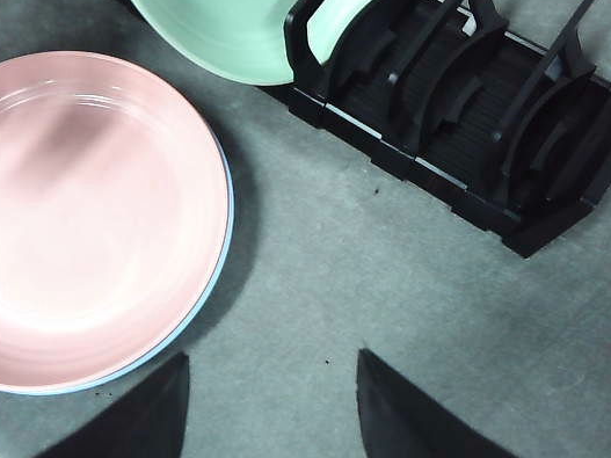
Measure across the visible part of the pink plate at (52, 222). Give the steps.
Actual size ≈ 19.9 cm
Edges: (62, 51), (62, 392)
Apparent size = 392 - 51 = 341 px
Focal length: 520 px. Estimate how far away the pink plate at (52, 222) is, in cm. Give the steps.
Distance = focal length * actual size / apparent size = 520 * 19.9 / 341 = 30.3 cm
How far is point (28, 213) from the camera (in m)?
0.325
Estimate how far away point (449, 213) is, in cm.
31.4
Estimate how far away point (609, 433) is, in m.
0.273
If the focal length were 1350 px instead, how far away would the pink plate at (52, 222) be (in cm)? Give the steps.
Distance = focal length * actual size / apparent size = 1350 * 19.9 / 341 = 78.8 cm
